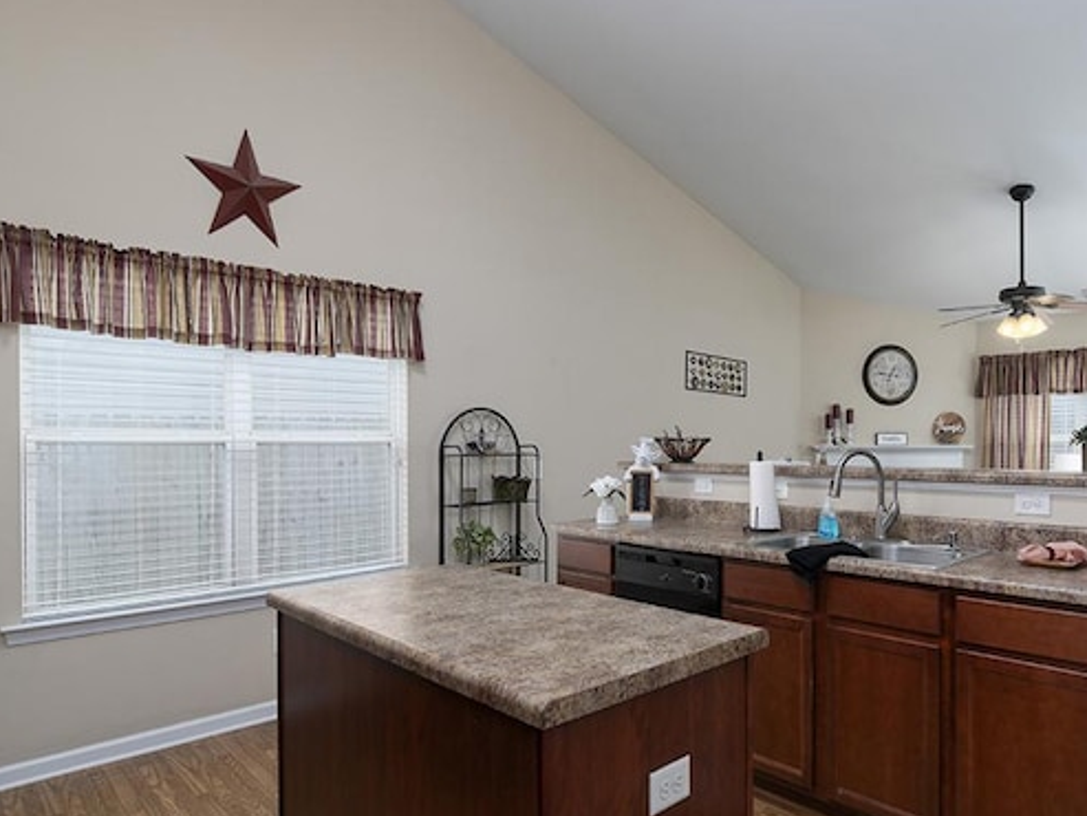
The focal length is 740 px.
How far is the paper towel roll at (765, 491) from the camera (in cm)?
312.5
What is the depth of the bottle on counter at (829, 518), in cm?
294.7
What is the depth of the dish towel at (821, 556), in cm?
246.9
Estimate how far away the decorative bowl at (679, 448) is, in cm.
372.9
